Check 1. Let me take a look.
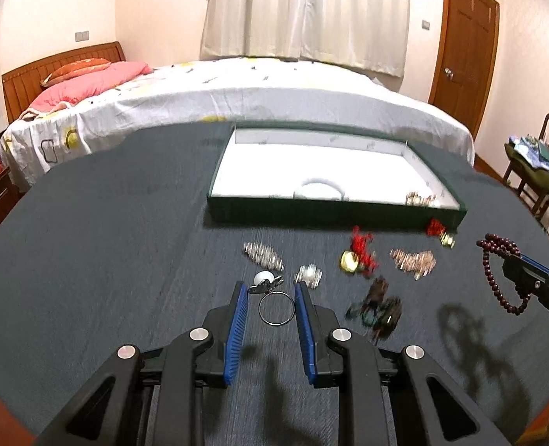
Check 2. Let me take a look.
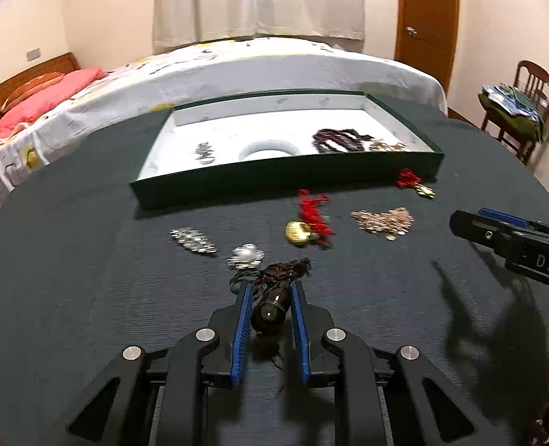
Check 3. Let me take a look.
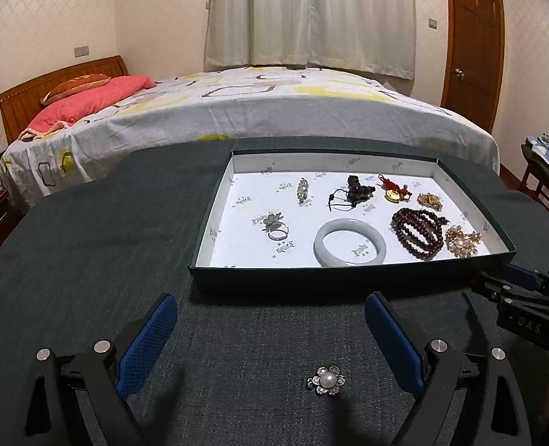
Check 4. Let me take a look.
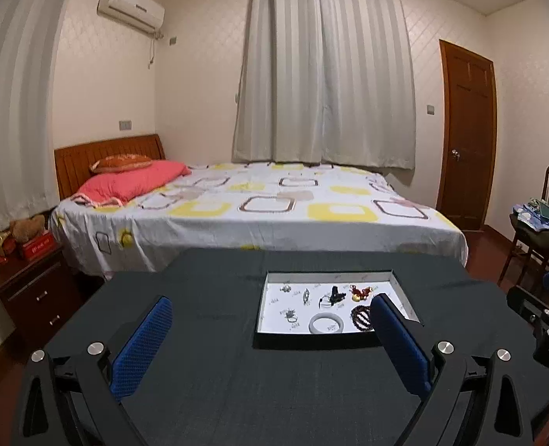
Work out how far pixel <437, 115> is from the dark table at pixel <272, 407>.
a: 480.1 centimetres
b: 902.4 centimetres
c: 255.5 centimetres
c
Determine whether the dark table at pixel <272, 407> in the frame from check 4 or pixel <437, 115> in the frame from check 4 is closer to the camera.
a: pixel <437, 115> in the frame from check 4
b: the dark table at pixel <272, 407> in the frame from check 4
b
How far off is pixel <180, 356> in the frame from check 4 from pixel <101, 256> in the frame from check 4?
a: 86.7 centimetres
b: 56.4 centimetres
a
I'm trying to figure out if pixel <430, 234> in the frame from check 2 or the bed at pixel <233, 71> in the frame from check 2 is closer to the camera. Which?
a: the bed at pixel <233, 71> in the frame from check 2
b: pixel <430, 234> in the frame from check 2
b
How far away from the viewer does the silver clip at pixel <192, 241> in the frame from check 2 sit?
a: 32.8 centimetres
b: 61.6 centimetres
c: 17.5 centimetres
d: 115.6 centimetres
c
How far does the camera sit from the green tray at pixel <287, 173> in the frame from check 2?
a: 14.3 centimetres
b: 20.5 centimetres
b
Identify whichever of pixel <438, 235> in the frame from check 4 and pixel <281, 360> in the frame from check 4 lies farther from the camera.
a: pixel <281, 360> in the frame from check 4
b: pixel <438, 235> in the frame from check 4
b
